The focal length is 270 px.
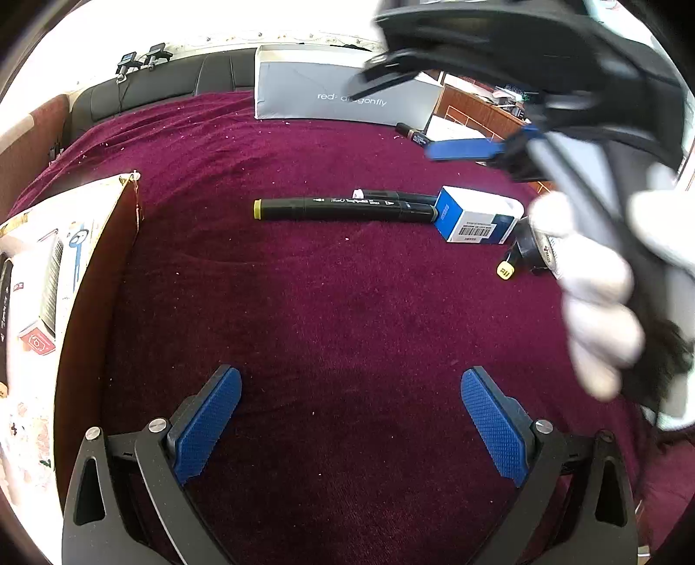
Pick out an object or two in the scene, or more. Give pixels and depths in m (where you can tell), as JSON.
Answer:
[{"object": "yellow-capped marker", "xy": [506, 270], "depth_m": 0.190}, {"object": "open grey box", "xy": [334, 95], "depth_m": 0.304}, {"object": "brown tray", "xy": [100, 278]}, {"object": "black sofa", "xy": [152, 93]}, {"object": "tape roll", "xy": [539, 252], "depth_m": 0.186}]

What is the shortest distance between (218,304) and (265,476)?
3.57 inches

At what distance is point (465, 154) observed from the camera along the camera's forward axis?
158 millimetres

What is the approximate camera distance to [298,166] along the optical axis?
0.780ft

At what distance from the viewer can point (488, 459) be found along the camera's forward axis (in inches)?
4.14

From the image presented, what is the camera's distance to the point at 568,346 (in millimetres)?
164

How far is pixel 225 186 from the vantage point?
19.8 centimetres

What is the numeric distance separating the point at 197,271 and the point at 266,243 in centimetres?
4.9

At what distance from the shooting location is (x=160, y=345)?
11.0 cm

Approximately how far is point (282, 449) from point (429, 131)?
0.47 meters

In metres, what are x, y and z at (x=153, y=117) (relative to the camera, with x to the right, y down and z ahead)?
(-0.346, -0.313, 0.297)

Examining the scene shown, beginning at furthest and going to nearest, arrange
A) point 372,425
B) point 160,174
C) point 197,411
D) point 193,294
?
point 160,174 → point 193,294 → point 372,425 → point 197,411

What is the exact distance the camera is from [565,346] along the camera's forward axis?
0.536 ft

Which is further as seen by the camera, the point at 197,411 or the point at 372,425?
the point at 372,425

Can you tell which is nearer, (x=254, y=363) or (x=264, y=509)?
(x=264, y=509)

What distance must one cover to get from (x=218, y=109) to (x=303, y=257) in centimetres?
37.1

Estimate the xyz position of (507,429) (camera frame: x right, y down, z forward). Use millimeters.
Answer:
(52, 44, 67)

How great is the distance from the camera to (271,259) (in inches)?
6.26
